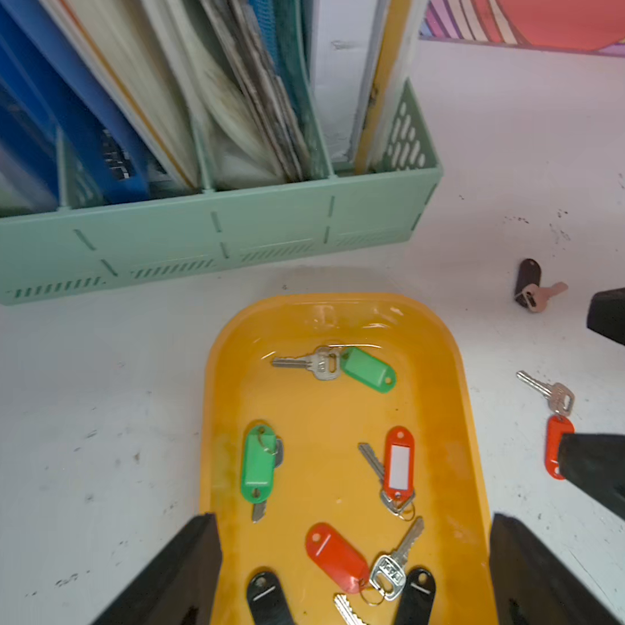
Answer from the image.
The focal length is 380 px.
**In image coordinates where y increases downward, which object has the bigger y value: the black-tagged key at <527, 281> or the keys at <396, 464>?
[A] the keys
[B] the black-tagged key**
A

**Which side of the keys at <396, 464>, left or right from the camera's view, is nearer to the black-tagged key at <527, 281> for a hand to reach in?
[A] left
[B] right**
B

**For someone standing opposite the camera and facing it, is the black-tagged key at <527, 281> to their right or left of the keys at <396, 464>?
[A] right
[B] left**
B

